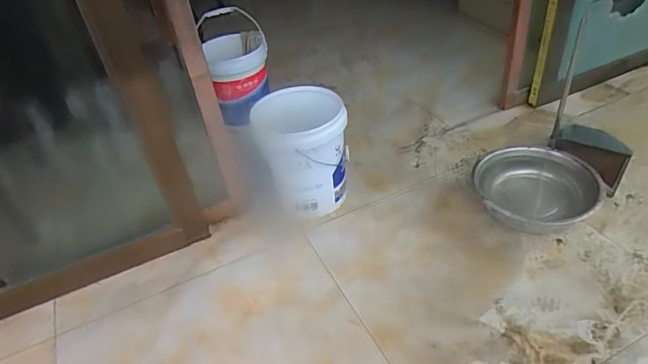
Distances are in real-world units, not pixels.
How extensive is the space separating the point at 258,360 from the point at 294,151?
23.44 inches

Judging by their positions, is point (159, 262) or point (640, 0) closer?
point (159, 262)

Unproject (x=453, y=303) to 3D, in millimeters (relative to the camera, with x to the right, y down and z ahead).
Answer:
(350, 327, 1241)

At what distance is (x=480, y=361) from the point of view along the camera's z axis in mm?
1111

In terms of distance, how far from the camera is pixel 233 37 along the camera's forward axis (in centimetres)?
208.6

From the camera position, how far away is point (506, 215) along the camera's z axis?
1443 mm

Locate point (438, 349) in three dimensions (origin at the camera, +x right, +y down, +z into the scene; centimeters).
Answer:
(28.6, 41.8, 114.5)

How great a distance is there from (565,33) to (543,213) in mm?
843

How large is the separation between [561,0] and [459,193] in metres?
0.896

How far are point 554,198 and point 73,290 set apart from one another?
1.529m

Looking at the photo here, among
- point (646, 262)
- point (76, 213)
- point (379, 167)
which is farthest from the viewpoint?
point (76, 213)

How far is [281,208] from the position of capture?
4.903 ft

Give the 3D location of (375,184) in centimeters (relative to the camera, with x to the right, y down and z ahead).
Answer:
(18.5, 1.0, 164.0)

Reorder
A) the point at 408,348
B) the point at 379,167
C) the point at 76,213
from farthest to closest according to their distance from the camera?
the point at 76,213, the point at 379,167, the point at 408,348

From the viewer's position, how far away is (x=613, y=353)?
1099 millimetres

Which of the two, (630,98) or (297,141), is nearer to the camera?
(297,141)

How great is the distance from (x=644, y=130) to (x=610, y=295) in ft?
2.951

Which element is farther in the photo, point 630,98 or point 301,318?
point 630,98

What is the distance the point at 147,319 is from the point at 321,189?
0.637 metres

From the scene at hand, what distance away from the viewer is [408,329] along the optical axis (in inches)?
47.15

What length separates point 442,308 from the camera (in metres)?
1.236

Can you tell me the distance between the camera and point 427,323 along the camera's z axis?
3.957ft

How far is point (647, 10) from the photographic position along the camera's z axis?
2094 mm
